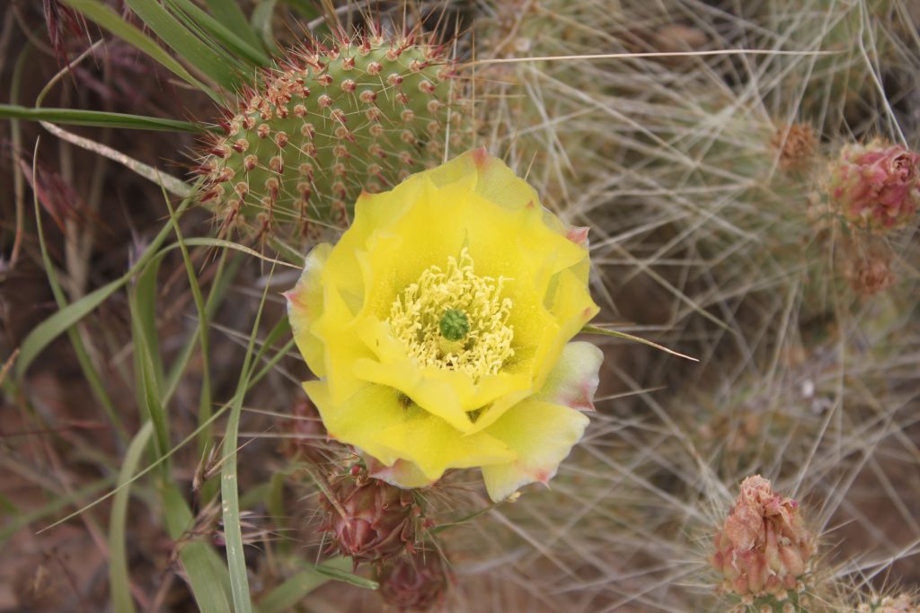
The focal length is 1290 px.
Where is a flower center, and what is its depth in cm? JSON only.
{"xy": [455, 319], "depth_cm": 27.1}
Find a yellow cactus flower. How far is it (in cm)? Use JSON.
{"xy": [453, 329], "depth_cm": 27.0}
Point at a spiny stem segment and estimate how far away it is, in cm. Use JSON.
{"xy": [330, 135], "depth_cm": 28.0}
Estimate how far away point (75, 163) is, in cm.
39.2
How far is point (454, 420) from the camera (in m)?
0.247
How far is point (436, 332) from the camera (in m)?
0.279
